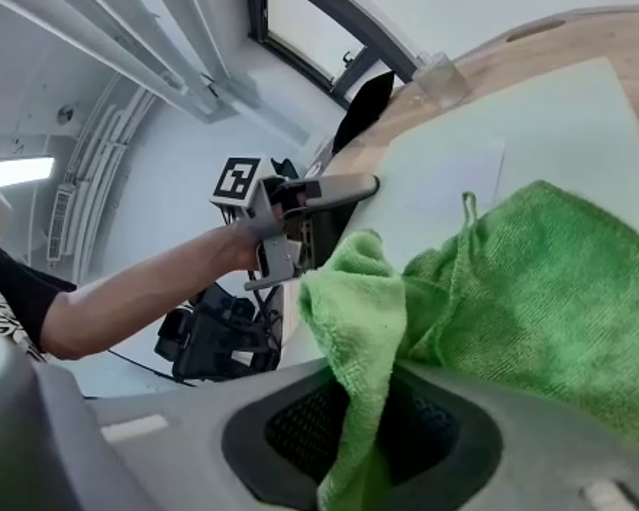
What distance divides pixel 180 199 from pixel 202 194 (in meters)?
0.278

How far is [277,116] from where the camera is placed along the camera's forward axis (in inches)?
86.98

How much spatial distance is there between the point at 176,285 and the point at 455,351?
0.907 ft

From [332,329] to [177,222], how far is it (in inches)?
123.79

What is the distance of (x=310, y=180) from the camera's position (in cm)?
22.7

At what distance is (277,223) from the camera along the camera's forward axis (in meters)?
0.229

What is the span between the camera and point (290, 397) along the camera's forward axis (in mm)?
66

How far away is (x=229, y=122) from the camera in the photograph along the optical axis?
7.690 feet

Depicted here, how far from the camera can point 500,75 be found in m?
0.191

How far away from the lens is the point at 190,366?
4.708 feet

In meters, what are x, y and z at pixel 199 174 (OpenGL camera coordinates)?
(-1.467, 0.944, -2.498)

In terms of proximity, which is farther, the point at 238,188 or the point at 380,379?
the point at 238,188

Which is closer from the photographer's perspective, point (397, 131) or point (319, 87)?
point (397, 131)

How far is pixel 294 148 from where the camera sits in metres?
2.472

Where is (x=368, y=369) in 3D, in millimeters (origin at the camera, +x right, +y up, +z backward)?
(17, -45, -78)

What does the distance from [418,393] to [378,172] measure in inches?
9.09

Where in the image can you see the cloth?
(564, 306)

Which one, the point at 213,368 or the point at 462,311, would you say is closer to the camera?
the point at 462,311
